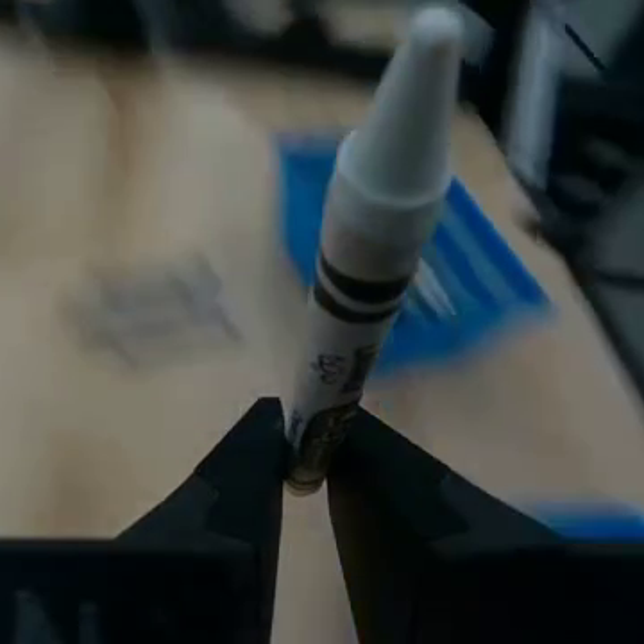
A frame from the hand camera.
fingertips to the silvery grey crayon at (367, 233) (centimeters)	6.0
